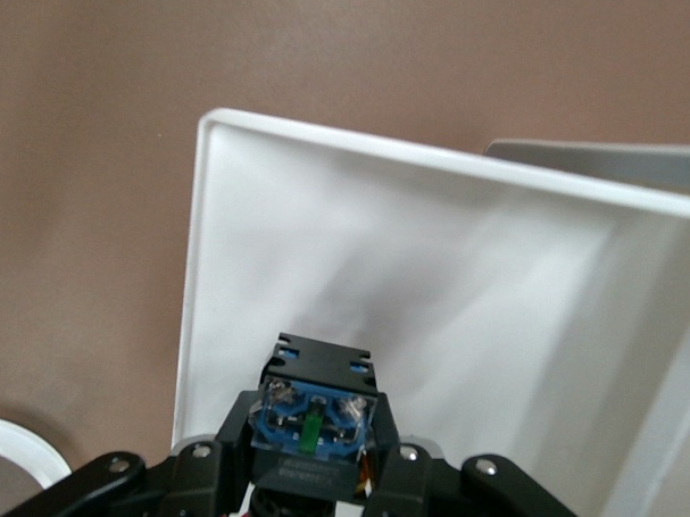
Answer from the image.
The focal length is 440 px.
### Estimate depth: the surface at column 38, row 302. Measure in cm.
33.3

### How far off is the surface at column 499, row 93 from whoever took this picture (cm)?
30.5

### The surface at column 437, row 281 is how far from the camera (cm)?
18.3

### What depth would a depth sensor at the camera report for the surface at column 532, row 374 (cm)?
19.6

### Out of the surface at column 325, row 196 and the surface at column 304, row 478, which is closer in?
surface at column 304, row 478

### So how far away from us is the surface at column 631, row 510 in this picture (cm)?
16.3

